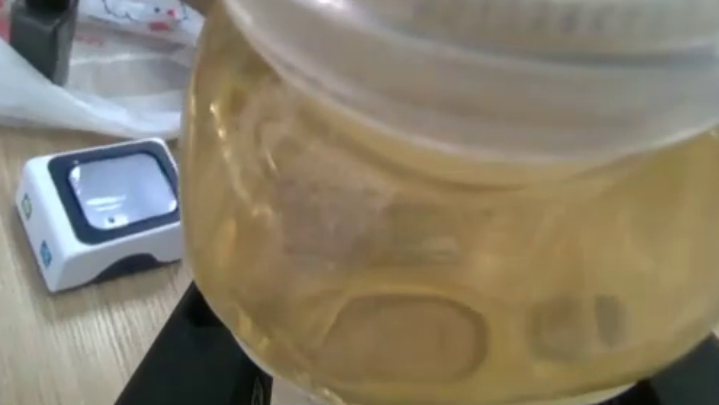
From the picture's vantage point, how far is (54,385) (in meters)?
0.326

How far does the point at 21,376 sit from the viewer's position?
12.52 inches

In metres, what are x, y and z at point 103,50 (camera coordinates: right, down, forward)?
(-0.288, -0.173, 0.532)

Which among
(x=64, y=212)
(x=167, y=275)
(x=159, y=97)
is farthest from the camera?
(x=159, y=97)

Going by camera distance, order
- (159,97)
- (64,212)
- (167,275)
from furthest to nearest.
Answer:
(159,97), (167,275), (64,212)

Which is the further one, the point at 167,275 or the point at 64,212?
the point at 167,275

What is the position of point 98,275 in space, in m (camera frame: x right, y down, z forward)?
(-0.205, 0.057, 0.371)

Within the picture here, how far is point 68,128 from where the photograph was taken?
1.408 ft

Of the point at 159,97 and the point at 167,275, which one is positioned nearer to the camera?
the point at 167,275

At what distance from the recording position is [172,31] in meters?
0.569

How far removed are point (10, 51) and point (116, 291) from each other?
0.700ft

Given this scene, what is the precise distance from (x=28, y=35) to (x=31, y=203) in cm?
14.9

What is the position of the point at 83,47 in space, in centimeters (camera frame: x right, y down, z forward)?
(-30.3, -17.1, 51.8)

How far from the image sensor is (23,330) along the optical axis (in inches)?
13.17

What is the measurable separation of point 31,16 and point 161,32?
19.0 centimetres

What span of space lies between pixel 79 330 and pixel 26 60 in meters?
0.240

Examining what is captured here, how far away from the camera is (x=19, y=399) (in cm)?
31.0

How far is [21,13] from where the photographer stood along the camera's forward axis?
0.385 metres

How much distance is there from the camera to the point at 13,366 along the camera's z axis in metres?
0.319

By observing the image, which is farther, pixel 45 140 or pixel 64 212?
pixel 45 140

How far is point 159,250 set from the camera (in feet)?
1.284

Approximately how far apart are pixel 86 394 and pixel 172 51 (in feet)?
1.348

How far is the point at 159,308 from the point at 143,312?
0.013m
